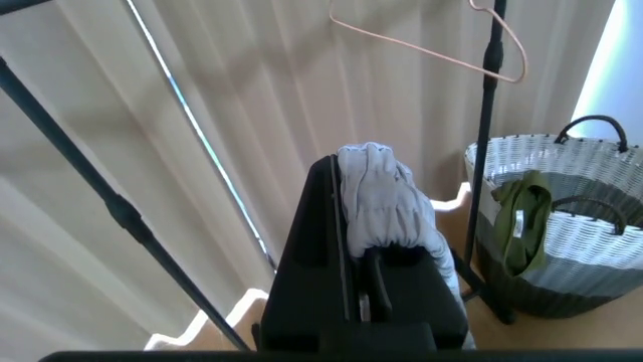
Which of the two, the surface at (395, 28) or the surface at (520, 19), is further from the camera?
The surface at (520, 19)
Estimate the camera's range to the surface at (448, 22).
32.8 inches
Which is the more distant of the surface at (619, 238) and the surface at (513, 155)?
The surface at (513, 155)
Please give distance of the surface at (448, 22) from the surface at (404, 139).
13.3 inches
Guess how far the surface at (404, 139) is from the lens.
39.9 inches
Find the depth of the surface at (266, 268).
43.0 inches
